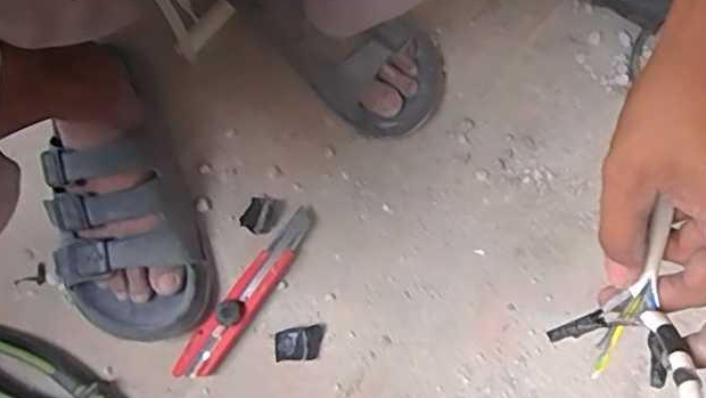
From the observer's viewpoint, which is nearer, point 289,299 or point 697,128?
point 697,128

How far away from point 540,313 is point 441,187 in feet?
0.458

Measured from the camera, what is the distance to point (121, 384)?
1.847ft

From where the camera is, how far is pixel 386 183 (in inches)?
23.30

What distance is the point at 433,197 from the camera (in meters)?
0.584

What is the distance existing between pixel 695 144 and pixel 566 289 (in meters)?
0.309

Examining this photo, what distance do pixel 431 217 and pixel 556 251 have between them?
114 mm

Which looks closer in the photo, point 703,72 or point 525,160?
point 703,72

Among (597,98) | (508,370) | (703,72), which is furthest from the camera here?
(597,98)

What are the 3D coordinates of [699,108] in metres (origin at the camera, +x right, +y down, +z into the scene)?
(0.145, -0.038, 0.257)

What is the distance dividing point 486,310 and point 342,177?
175 millimetres

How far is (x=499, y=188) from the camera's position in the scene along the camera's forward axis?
578 mm

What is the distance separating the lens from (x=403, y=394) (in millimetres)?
541

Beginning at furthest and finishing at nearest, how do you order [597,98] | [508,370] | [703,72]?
[597,98] → [508,370] → [703,72]

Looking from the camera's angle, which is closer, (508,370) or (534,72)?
(508,370)

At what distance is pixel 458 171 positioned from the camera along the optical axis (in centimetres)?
58.7

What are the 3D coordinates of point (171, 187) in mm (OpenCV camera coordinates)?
(-156, -11, 588)

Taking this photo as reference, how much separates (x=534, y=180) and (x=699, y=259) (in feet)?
0.955

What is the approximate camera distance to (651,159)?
0.877ft

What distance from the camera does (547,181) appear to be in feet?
1.882

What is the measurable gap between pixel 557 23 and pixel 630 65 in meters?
0.082

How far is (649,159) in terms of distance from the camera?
0.880 feet

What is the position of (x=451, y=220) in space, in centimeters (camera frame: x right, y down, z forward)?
(8.9, 1.9, 57.6)
